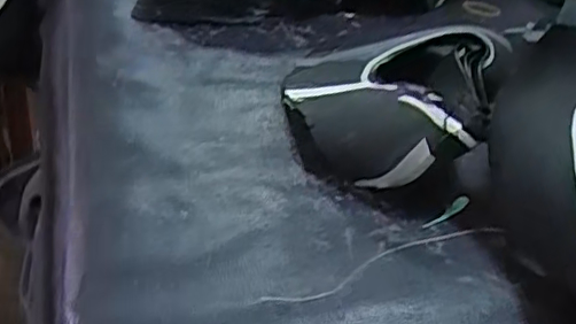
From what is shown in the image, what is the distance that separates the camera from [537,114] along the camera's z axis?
14.79 inches

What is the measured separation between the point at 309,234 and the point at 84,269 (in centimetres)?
12.0

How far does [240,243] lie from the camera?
366mm

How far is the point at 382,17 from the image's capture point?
73.3cm

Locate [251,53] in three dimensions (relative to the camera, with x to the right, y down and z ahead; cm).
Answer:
(-3.3, -9.8, 61.2)

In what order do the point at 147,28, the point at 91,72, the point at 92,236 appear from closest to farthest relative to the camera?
the point at 92,236, the point at 91,72, the point at 147,28

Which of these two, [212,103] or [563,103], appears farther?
[212,103]

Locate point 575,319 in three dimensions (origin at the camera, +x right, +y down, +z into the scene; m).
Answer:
(0.136, 0.075, 0.324)

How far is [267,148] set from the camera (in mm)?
453

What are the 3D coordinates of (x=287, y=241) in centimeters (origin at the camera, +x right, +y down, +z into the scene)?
(0.0, 4.3, 36.7)

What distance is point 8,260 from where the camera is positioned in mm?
1440

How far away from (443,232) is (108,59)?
1.066 feet

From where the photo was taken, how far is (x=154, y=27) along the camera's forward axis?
641mm

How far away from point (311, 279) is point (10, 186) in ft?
1.864

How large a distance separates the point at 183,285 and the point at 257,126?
0.581 ft

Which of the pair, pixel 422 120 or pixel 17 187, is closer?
pixel 422 120

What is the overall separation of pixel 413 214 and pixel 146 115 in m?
0.204

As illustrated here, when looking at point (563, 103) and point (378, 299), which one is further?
point (563, 103)

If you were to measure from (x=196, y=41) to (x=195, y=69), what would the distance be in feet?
0.204

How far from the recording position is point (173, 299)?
12.55 inches

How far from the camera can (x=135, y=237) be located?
369 millimetres

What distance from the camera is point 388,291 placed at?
0.337 m

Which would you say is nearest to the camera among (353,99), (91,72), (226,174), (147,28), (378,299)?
(378,299)
